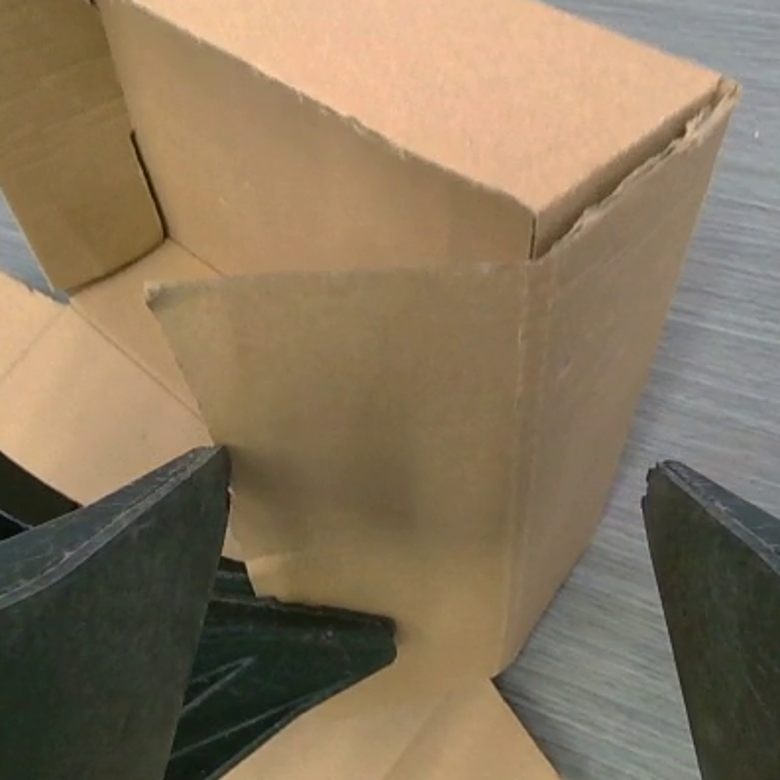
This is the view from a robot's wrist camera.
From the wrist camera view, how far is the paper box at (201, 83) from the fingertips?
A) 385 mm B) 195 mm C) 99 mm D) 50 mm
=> B
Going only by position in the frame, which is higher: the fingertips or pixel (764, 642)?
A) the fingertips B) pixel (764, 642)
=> A
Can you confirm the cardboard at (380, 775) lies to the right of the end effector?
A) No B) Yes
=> A
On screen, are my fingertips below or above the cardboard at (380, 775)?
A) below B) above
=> B
